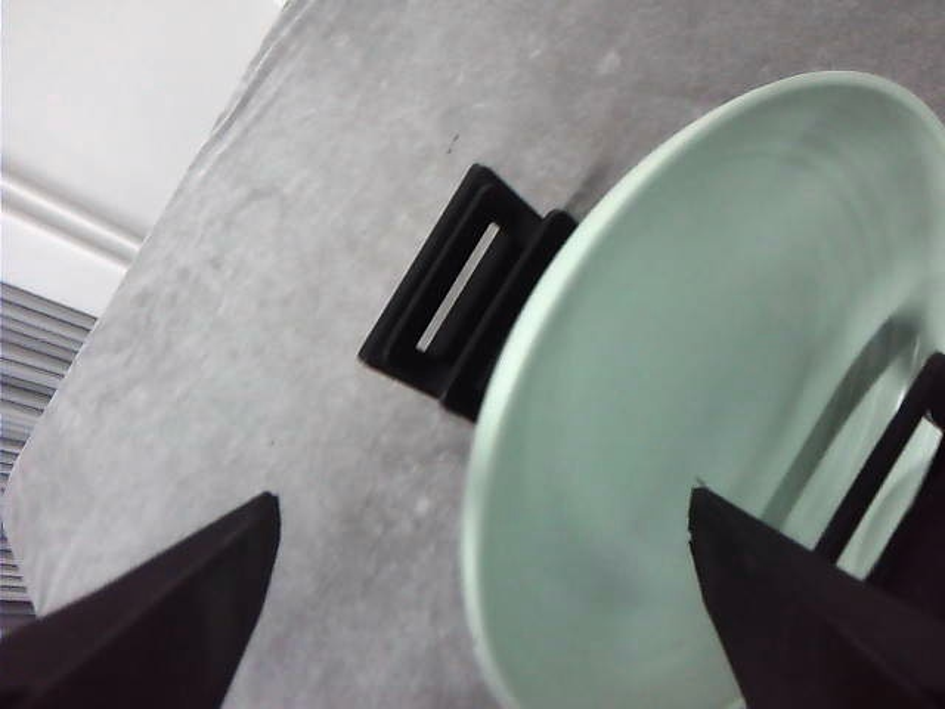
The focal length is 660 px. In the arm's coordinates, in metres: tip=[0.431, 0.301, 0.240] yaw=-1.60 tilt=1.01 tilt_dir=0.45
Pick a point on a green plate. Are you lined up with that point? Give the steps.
Green plate: at (693, 384)
Spot straight below the gripper: (778, 619)
Error right in the picture ≈ 0.016 m, ignoring height (the point only appears left of the landing spot because of the viewpoint)
Error up in the picture ≈ 0.053 m
Picture right, in the arm's axes = (cos(yaw), sin(yaw)) = (cos(-1.60), sin(-1.60)) = (-0.029, -1.000)
Picture up, in the arm's axes = (-sin(yaw), cos(yaw)) = (1.000, -0.029)
Move = error right × picture right + error up × picture up = 0.016 × (-0.029, -1.000) + 0.053 × (1.000, -0.029) = (0.053, -0.018) m
Target = tip + move = (0.431, 0.301) + (0.053, -0.018) = (0.484, 0.283) m
Distance to move = √(0.053² + (-0.018)²) = 0.056 m
Lined up (within 0.02 m)? 0.056 ≥ 0.02, so no
